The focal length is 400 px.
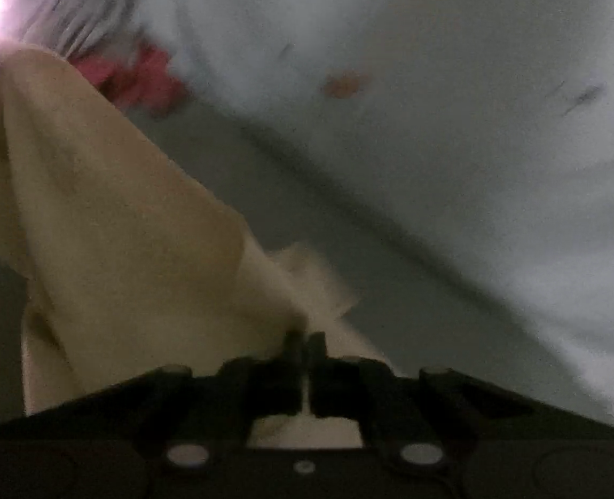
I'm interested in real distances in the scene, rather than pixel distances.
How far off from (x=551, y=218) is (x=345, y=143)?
297 mm

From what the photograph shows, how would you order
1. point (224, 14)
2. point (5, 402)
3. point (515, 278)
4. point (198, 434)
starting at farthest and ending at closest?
point (224, 14)
point (515, 278)
point (5, 402)
point (198, 434)

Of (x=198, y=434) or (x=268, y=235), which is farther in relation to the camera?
(x=268, y=235)

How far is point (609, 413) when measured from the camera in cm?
39.1

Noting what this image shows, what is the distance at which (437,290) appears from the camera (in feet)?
1.57

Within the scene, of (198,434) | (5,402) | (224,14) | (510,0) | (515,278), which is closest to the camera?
(198,434)

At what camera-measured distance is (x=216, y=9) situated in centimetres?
63.5

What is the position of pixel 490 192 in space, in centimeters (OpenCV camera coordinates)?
(21.8, -6.6, 43.2)

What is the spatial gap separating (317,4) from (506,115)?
0.32 m

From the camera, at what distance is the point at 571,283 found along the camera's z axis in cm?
40.0

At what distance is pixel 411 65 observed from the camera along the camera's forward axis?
441 mm

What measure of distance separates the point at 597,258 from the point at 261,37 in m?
0.59

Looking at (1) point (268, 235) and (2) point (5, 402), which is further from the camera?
(1) point (268, 235)

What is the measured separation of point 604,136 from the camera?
31.6 centimetres

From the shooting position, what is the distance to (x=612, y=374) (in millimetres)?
389

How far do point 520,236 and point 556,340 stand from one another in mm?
152

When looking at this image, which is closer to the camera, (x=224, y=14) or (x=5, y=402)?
(x=5, y=402)

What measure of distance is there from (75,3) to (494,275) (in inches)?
31.38

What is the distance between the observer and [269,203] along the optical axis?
49.8cm

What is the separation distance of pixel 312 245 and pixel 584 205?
12.55 inches

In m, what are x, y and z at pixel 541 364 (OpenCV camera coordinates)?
(0.299, 0.149, 0.429)

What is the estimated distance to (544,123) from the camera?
0.36 metres

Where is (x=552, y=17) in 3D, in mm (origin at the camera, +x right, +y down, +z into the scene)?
(263, -247, 311)
